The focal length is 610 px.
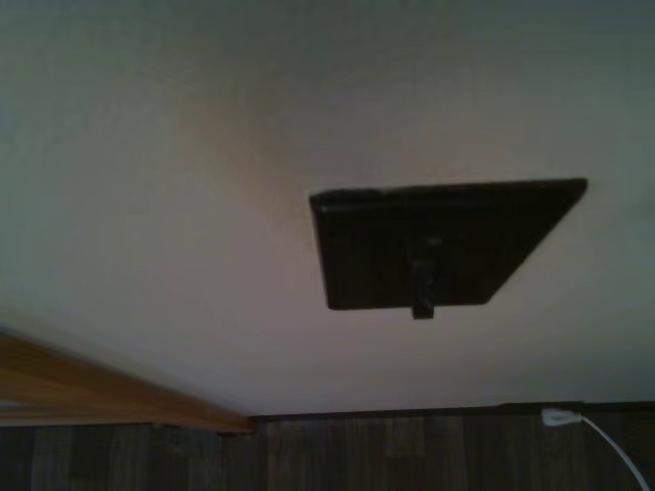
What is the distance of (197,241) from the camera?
0.604 ft

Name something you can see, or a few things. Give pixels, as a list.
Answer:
- plate (447, 241)
- small dark toggle (424, 279)

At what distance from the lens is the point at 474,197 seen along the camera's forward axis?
0.494 feet

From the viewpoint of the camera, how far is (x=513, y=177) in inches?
5.73

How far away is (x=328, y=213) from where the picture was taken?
0.157m

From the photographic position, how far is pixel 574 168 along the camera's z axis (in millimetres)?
142
